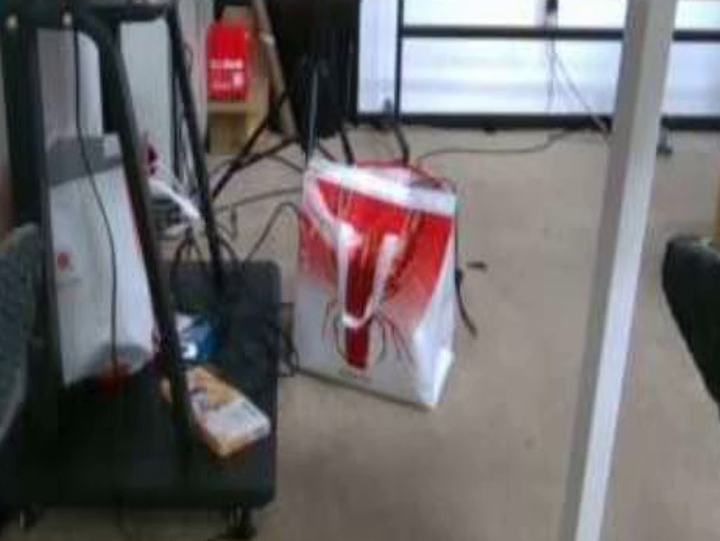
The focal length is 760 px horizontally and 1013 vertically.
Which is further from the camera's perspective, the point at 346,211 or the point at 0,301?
the point at 346,211

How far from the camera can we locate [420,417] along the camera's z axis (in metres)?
1.411

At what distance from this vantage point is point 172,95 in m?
1.784

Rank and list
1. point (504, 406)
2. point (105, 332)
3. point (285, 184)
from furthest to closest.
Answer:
point (285, 184), point (504, 406), point (105, 332)

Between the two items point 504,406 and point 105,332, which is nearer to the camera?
point 105,332

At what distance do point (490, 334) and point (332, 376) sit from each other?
39.6 cm

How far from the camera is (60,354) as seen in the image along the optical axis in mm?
1110

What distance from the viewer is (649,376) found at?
61.85 inches

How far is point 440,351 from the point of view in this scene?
1.484 meters

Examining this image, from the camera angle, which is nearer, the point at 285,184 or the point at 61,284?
the point at 61,284

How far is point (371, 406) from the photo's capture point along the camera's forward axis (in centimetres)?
142.8

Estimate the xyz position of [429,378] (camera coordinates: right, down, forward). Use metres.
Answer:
(0.125, 0.149, 1.432)

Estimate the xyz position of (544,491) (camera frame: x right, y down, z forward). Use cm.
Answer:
(29.2, 26.5, 126.2)

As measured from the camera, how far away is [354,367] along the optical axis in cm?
144.8

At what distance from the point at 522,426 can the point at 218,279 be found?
0.639 m

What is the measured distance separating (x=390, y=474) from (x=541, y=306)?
678mm

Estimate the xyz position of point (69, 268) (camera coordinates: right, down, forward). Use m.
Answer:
(-0.446, -0.001, 1.127)

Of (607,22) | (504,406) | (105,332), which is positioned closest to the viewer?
(105,332)

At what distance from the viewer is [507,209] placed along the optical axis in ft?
7.657

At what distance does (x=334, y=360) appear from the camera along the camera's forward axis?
145.8 centimetres

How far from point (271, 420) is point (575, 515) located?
487 mm

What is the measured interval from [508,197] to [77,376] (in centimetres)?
155.8

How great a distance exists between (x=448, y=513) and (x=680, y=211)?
58.52 inches
